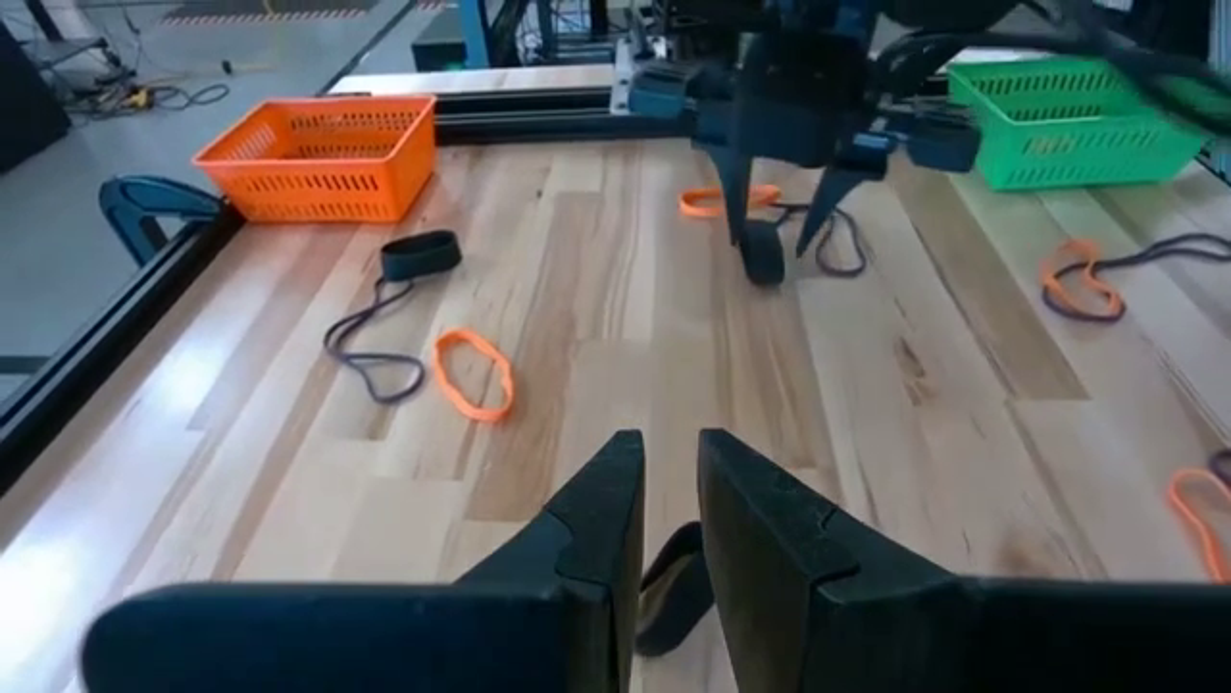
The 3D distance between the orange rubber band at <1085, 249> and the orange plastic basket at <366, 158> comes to 545mm.
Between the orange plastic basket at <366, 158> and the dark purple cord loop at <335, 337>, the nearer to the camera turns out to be the dark purple cord loop.
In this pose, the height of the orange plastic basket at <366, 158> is 56mm.
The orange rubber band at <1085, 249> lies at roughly 388mm from the camera.
